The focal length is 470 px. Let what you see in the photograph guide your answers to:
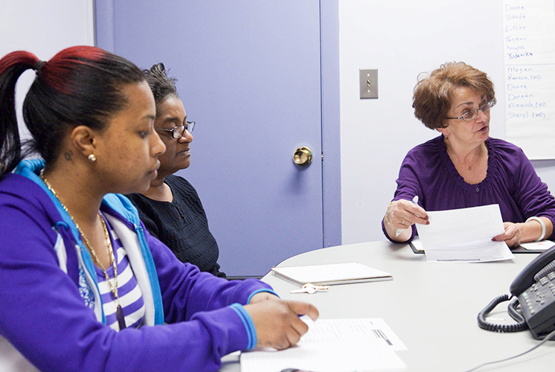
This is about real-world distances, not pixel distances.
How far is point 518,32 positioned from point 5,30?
94.0 inches

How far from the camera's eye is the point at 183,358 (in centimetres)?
64

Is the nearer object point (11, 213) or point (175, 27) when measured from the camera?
point (11, 213)

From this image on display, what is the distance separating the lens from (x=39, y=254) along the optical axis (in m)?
0.63

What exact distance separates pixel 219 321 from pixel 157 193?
800 mm

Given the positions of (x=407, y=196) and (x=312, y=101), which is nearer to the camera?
(x=407, y=196)

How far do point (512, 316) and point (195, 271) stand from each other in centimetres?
64

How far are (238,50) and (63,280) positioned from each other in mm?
2030

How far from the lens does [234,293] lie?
2.98 feet

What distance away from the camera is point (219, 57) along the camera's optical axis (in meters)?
2.49

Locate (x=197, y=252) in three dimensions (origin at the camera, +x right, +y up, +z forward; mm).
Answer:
(-240, -199, 1409)

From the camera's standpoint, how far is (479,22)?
248 centimetres

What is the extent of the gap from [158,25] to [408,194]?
5.21ft

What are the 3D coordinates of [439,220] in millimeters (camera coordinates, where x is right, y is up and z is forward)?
(500, -107, 1452)

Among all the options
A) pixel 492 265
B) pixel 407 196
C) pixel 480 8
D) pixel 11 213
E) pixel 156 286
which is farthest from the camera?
pixel 480 8

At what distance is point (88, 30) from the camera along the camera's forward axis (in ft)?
8.06

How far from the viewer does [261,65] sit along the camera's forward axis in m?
2.48

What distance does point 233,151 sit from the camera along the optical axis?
251 centimetres

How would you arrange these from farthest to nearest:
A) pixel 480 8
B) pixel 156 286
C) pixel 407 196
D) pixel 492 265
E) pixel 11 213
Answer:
1. pixel 480 8
2. pixel 407 196
3. pixel 492 265
4. pixel 156 286
5. pixel 11 213

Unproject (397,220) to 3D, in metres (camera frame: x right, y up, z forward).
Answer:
(0.40, -0.12, 1.58)

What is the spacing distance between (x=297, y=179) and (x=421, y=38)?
996 mm

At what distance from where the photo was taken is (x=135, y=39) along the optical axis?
2.49 metres

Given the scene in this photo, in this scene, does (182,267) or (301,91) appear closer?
(182,267)
